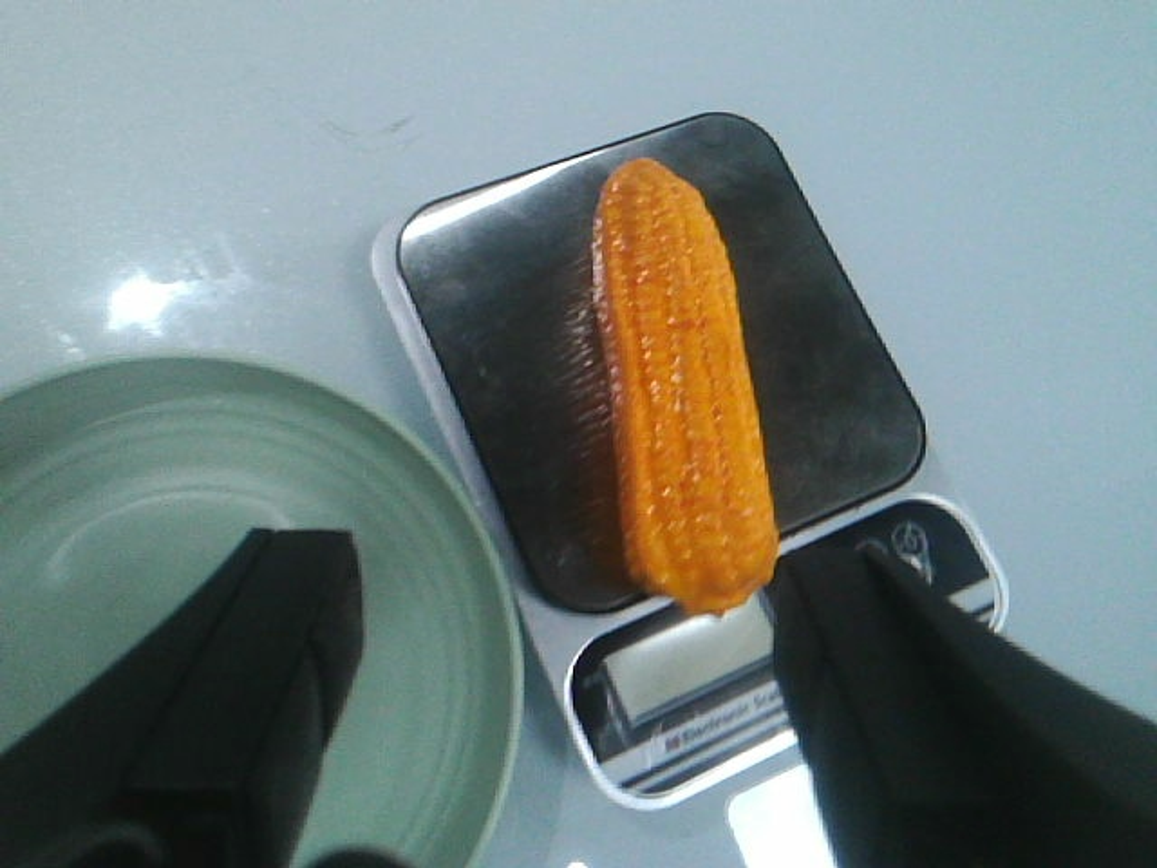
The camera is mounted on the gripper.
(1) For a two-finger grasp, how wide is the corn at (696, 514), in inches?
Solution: ~1.5 inches.
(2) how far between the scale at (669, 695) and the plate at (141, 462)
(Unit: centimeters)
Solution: ~17.6 centimeters.
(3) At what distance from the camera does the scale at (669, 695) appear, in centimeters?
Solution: ~26.3 centimeters.
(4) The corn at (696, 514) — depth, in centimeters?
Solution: ~22.6 centimeters.
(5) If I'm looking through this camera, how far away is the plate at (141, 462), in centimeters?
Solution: ~27.6 centimeters.
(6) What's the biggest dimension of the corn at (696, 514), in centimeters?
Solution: ~13.2 centimeters.
